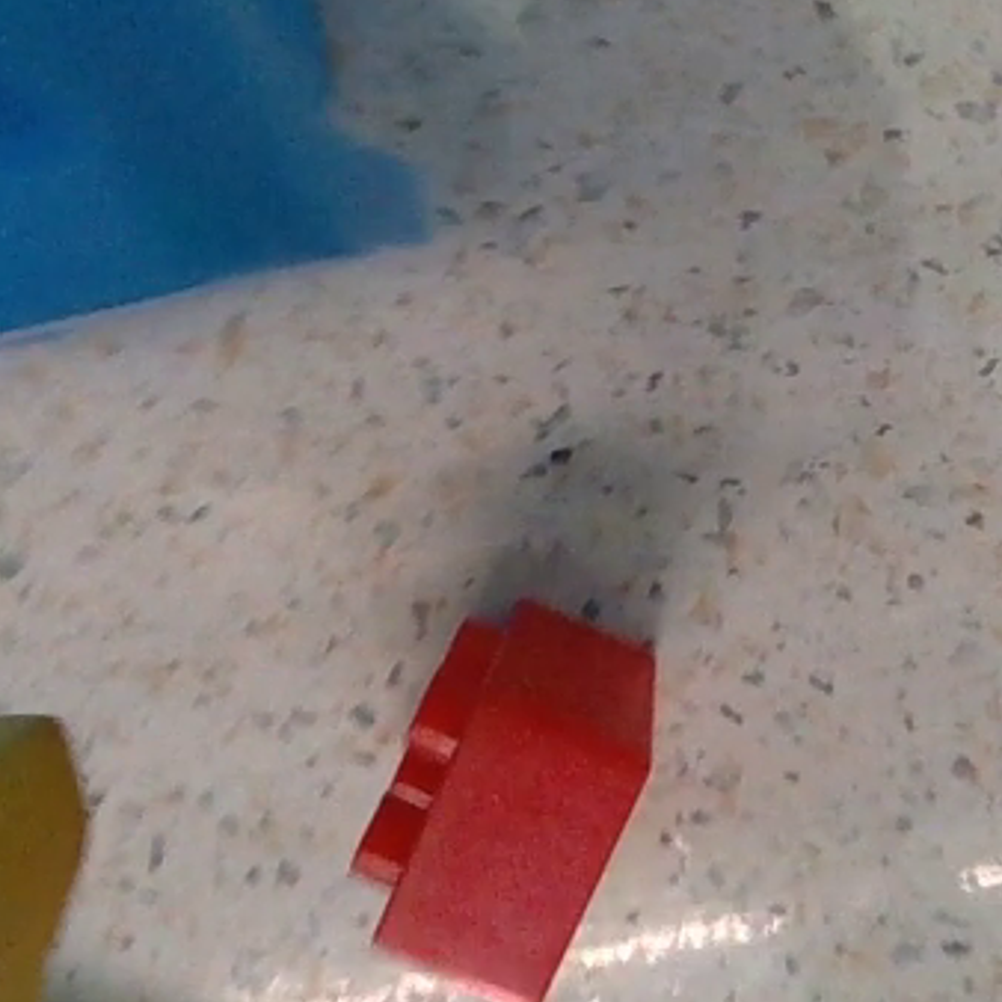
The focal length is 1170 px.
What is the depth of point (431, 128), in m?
0.143
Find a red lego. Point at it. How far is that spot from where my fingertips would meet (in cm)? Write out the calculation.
Where the fingertips would meet: pixel (608, 775), depth ≈ 9.3 cm
Red lego: pixel (523, 769), depth ≈ 12.0 cm
Ahead = object depth - fingertip depth = 12.0 - 9.3 = 2.7 cm
Right of the fingertips ≈ -0.8 cm
Down from the fingertips ≈ 0.9 cm
Straight-line distance = √(ahead² + right² + down²) = √(2.7² + (-0.8)² + 0.9²) = 3.0 cm
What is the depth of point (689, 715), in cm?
14.8
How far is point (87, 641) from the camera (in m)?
0.152
